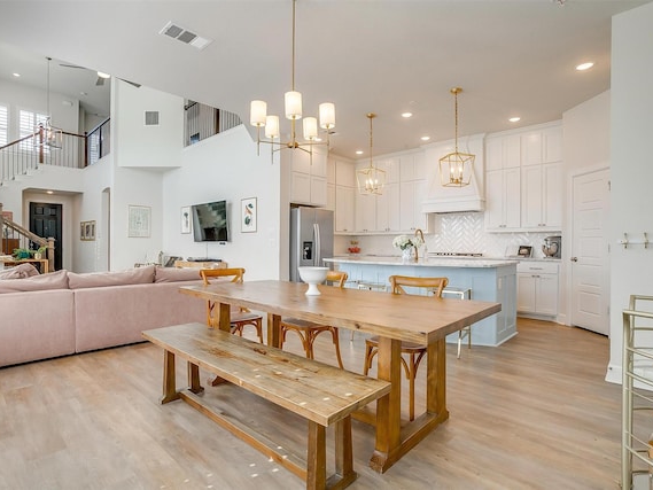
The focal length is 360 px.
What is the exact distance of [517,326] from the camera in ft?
16.5

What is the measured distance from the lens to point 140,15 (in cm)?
291

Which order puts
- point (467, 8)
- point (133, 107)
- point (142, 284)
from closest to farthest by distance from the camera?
point (467, 8), point (142, 284), point (133, 107)

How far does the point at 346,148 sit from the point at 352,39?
379 cm

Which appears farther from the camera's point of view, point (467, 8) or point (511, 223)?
point (511, 223)

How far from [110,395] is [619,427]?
338 centimetres

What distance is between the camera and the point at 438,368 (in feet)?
7.37

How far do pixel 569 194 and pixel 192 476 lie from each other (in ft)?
18.4

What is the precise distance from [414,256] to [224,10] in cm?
348

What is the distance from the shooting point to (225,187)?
7.13 m

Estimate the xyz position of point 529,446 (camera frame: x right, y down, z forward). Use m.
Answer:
(1.12, 1.12, 2.01)

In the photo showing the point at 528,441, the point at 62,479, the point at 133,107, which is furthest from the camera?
the point at 133,107

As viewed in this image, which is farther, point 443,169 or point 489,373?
point 443,169

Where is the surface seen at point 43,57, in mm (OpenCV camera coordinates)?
(-6982, -4605, 8625)

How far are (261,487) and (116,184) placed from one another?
27.9 feet

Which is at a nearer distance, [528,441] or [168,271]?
[528,441]

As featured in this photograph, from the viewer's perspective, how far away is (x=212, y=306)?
3423 millimetres

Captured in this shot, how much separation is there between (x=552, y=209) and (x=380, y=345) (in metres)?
4.96

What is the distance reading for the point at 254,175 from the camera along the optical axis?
6442 mm

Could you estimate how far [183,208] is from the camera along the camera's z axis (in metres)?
8.46

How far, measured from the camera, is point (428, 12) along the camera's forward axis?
2.90 metres

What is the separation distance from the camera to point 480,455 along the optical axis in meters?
1.93

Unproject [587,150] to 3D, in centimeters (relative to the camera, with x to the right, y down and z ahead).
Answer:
(345, -125, 483)
